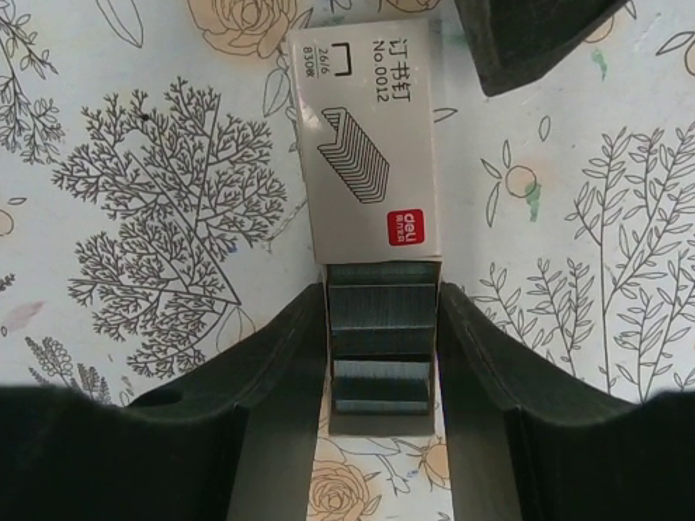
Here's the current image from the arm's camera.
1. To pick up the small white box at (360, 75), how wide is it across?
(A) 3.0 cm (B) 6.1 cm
A
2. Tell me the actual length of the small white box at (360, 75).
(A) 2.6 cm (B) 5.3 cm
B
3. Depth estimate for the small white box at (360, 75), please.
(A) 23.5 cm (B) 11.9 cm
B
